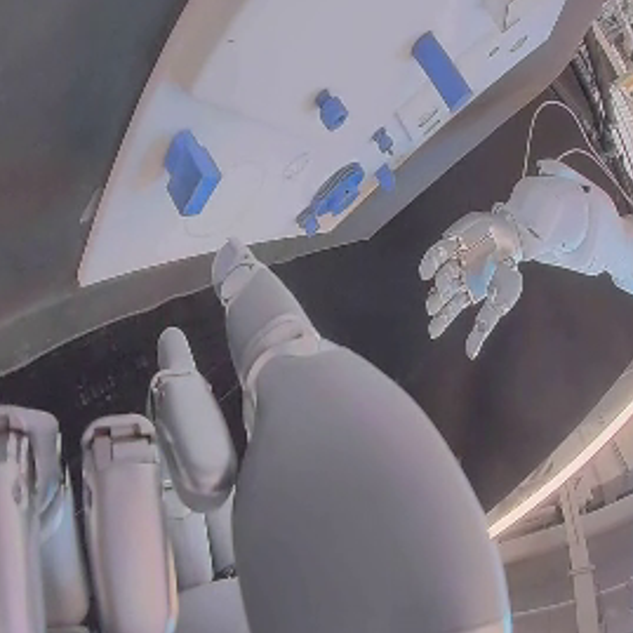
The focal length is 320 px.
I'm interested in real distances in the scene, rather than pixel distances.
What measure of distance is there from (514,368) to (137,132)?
1.379 meters

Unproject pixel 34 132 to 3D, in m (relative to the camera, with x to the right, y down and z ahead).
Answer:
(-0.091, -0.056, 0.076)

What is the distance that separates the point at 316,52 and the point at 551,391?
147.8cm

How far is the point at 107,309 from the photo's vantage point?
0.676ft

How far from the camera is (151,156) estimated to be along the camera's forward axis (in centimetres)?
12.4

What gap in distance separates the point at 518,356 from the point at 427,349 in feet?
1.322

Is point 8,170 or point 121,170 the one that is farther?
point 121,170

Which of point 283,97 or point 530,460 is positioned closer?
point 283,97

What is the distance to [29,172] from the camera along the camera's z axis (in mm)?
84

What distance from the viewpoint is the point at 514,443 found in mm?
1192

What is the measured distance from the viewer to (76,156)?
0.098 meters

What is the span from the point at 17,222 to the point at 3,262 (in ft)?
0.068

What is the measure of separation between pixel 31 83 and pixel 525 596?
349.4 centimetres

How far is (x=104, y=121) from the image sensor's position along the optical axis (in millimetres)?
97

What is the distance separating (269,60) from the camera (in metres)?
0.112

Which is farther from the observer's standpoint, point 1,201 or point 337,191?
point 337,191

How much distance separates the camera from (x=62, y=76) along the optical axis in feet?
0.233

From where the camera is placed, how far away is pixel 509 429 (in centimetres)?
118.9

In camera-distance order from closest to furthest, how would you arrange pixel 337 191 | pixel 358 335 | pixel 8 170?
pixel 8 170
pixel 337 191
pixel 358 335

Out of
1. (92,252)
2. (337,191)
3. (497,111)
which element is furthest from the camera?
(497,111)

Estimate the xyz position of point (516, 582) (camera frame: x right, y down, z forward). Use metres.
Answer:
(1.914, 1.799, 2.179)

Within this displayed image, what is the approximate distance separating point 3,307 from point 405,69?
0.836 feet

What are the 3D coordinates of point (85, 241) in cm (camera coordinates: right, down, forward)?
(-11.8, -3.7, 13.8)
